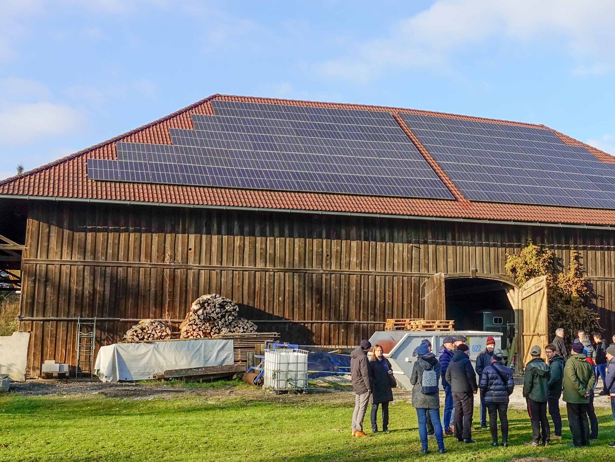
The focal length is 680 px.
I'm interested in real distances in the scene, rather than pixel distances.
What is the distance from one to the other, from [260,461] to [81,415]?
5.61m

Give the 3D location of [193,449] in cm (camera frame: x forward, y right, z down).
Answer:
(1082, -182, 349)

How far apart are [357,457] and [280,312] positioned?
12.3 metres

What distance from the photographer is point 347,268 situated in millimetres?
23024

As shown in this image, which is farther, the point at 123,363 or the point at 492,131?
the point at 492,131

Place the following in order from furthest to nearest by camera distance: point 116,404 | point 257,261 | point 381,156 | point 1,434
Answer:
point 381,156, point 257,261, point 116,404, point 1,434

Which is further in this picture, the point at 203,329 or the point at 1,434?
the point at 203,329

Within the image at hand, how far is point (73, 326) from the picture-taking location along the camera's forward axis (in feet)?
67.3

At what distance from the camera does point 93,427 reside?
1248 cm

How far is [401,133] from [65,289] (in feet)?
50.8

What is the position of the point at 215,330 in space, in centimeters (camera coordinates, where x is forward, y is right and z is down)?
(2028, -275, 297)

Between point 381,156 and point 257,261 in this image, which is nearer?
point 257,261

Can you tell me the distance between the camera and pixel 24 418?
1341 centimetres

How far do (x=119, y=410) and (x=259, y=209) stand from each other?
878 cm

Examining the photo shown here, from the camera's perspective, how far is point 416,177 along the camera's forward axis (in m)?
25.4

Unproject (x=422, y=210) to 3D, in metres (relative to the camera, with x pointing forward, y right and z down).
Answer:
(23.41, 3.98, -0.70)

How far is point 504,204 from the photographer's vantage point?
24995mm

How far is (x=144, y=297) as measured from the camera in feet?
69.6

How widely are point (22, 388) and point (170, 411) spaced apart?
5246 millimetres

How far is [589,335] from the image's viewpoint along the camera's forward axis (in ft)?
81.8

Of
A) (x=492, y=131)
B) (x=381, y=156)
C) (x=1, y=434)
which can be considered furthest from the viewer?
(x=492, y=131)

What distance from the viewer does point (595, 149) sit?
32893 millimetres

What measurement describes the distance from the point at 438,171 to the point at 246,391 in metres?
13.1
